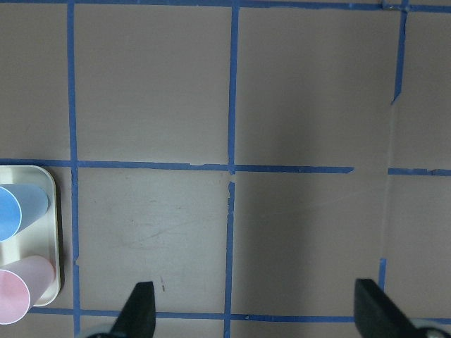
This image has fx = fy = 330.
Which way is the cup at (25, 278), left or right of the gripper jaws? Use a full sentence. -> To line up with the cup at (25, 278), the gripper must shift left.
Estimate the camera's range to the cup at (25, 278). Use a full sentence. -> By my estimate, the cup at (25, 278) is 43.5 centimeters from the camera.
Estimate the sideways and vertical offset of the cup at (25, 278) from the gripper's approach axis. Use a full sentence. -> Move the gripper 28.4 centimeters to the left and 11.8 centimeters down.
